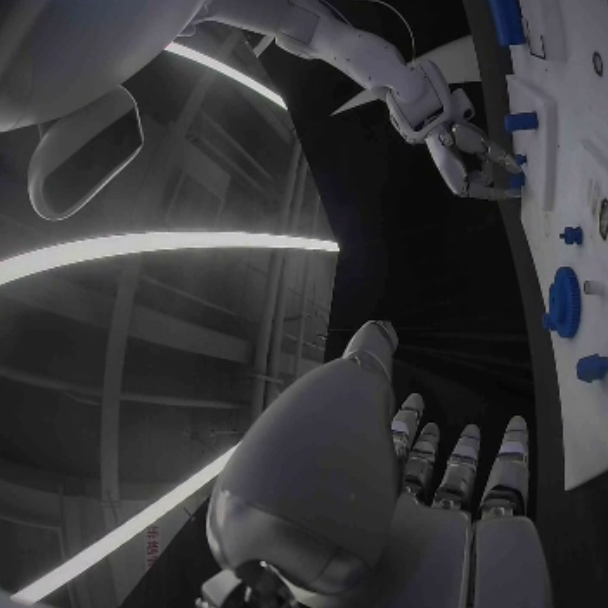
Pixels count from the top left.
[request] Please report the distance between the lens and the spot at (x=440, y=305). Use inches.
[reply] 41.5 in
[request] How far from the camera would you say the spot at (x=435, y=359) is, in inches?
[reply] 36.6 in
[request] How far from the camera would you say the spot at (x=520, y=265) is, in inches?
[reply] 12.8 in
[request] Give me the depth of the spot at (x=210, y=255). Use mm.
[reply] 2364 mm
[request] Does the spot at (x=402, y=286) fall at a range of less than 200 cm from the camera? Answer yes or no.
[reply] yes
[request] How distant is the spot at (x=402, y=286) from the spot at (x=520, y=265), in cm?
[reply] 93.8 cm
